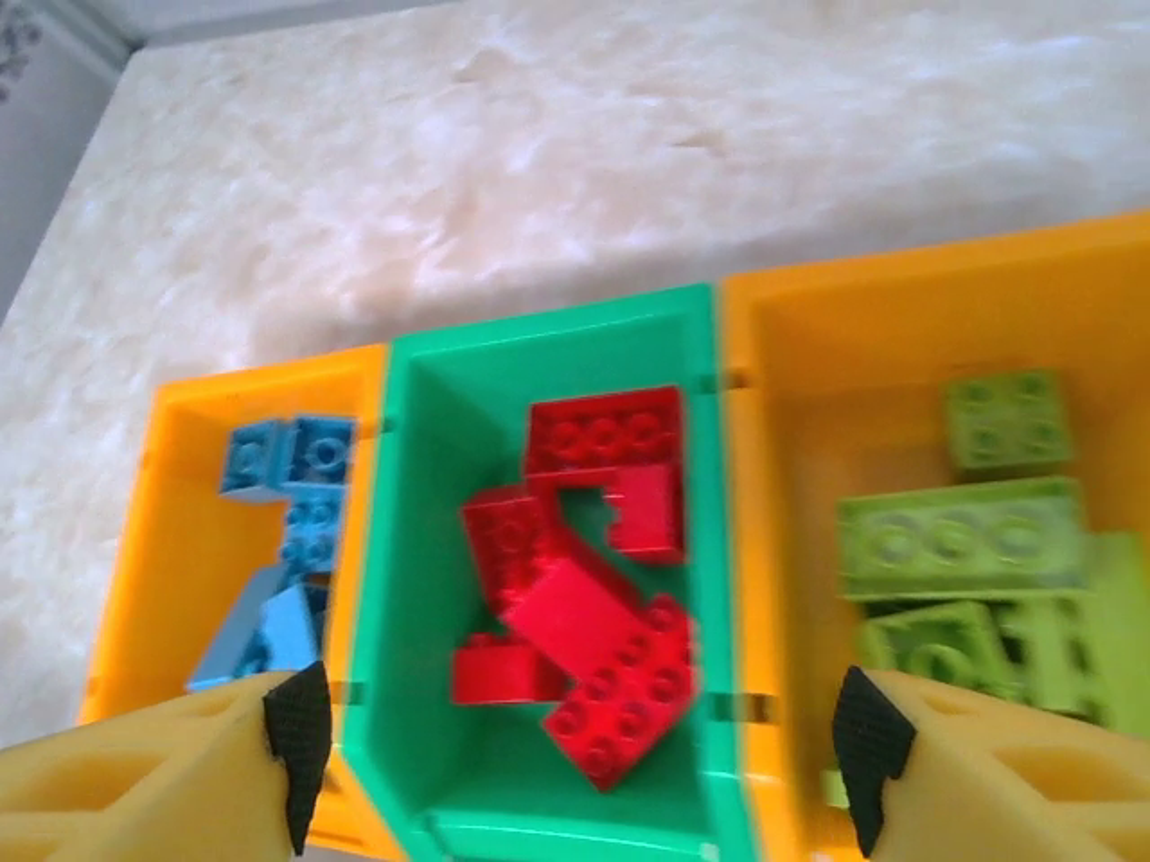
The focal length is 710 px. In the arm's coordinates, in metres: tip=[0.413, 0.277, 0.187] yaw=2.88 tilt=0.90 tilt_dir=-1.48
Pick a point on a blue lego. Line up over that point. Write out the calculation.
Blue lego: pixel (254, 466)
Spot straight below the gripper: (729, 709)
Error right in the image ≈ -0.204 m
Error up in the image ≈ 0.100 m
Image right, in the arm's axes = (cos(yaw), sin(yaw)) = (cos(2.88), sin(2.88)) = (-0.966, 0.259)
Image up, in the arm's axes = (-sin(yaw), cos(yaw)) = (-0.259, -0.966)
Move = error right · image right + error up · image up = -0.204 · (-0.966, 0.259) + 0.100 · (-0.259, -0.966) = (0.171, -0.149) m
New position = tip + move = (0.413, 0.277) + (0.171, -0.149) = (0.584, 0.128) m
Distance to move = √(0.171² + (-0.149)²) = 0.227 m
Lined up before the move (within 0.02 m)? 0.227 ≥ 0.02, so no
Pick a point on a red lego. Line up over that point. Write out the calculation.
Red lego: pixel (624, 708)
Spot straight below the gripper: (729, 709)
Error right in the image ≈ -0.047 m
Error up in the image ≈ 0.001 m
Image right, in the arm's axes = (cos(yaw), sin(yaw)) = (cos(2.88), sin(2.88)) = (-0.966, 0.259)
Image up, in the arm's axes = (-sin(yaw), cos(yaw)) = (-0.259, -0.966)
Move = error right · image right + error up · image up = -0.047 · (-0.966, 0.259) + 0.001 · (-0.259, -0.966) = (0.045, -0.013) m
New position = tip + move = (0.413, 0.277) + (0.045, -0.013) = (0.458, 0.264) m
Distance to move = √(0.045² + (-0.013)²) = 0.047 m
Lined up before the move (within 0.02 m)? 0.047 ≥ 0.02, so no
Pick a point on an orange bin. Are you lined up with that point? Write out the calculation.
Orange bin: pixel (845, 349)
Spot straight below the gripper: (729, 709)
Error right in the image ≈ 0.040 m
Error up in the image ≈ 0.108 m
Image right, in the arm's axes = (cos(yaw), sin(yaw)) = (cos(2.88), sin(2.88)) = (-0.966, 0.259)
Image up, in the arm's axes = (-sin(yaw), cos(yaw)) = (-0.259, -0.966)
Move = error right · image right + error up · image up = 0.040 · (-0.966, 0.259) + 0.108 · (-0.259, -0.966) = (-0.067, -0.094) m
New position = tip + move = (0.413, 0.277) + (-0.067, -0.094) = (0.346, 0.183) m
Distance to move = √((-0.067)² + (-0.094)²) = 0.115 m
Lined up (within 0.02 m)? 0.115 ≥ 0.02, so no
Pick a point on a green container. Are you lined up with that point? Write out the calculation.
Green container: pixel (469, 782)
Spot straight below the gripper: (729, 709)
Error right in the image ≈ -0.107 m
Error up in the image ≈ -0.025 m
Image right, in the arm's axes = (cos(yaw), sin(yaw)) = (cos(2.88), sin(2.88)) = (-0.966, 0.259)
Image up, in the arm's axes = (-sin(yaw), cos(yaw)) = (-0.259, -0.966)
Move = error right · image right + error up · image up = -0.107 · (-0.966, 0.259) + (-0.025) · (-0.259, -0.966) = (0.110, -0.004) m
New position = tip + move = (0.413, 0.277) + (0.110, -0.004) = (0.523, 0.273) m
Distance to move = √(0.110² + (-0.004)²) = 0.110 m
Lined up (within 0.02 m)? 0.110 ≥ 0.02, so no
